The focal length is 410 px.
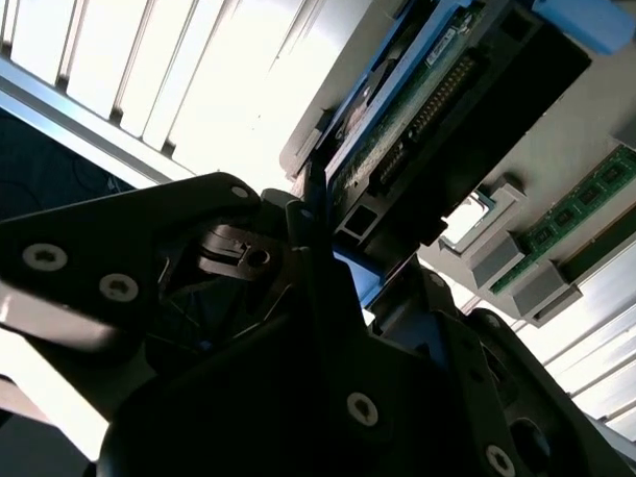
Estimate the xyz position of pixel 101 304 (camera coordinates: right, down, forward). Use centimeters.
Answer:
(-3.4, 1.1, 6.5)

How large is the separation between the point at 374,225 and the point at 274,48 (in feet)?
0.535

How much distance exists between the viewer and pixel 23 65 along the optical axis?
0.265 meters

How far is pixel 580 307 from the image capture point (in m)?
0.289

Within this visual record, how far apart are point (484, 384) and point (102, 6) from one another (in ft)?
0.929

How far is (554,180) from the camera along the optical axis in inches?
9.45

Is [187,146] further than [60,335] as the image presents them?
Yes

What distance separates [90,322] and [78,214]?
0.026 metres

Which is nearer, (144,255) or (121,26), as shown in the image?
(144,255)

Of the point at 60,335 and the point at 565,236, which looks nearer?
the point at 60,335

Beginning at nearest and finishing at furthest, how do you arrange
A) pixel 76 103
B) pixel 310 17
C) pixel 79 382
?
pixel 79 382
pixel 310 17
pixel 76 103

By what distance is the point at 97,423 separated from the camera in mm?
61

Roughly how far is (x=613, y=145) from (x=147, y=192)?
245 mm

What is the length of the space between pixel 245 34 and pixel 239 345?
0.215 m

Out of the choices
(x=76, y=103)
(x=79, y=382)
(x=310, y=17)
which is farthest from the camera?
(x=76, y=103)

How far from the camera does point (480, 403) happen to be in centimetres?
7.8

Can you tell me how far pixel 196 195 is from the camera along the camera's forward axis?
0.101 metres

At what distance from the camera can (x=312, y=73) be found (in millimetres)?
242

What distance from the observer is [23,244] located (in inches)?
2.64

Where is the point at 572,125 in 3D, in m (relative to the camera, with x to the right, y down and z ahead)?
(0.139, -0.062, 0.225)

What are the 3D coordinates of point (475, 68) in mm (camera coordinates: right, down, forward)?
(38, -41, 99)

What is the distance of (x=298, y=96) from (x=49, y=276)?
210 mm

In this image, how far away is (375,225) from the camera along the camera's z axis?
0.406 feet
